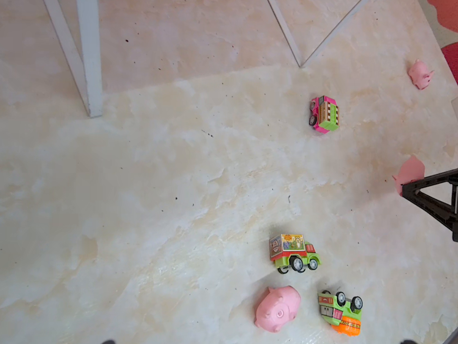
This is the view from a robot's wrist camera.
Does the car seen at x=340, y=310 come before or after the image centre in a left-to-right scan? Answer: after
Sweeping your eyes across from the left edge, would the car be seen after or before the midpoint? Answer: after
